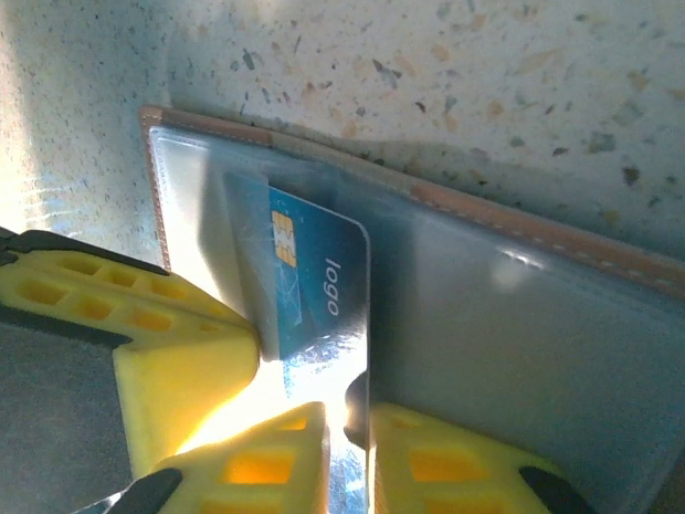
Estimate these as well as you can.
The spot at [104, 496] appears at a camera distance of 9.7 cm.
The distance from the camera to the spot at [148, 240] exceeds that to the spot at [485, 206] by 11.2 cm.
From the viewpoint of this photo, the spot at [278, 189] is 9.5 cm away.
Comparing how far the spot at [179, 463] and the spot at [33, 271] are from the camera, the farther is the spot at [33, 271].
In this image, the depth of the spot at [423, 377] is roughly 8.2 cm.
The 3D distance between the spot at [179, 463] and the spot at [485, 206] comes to 6.2 cm.
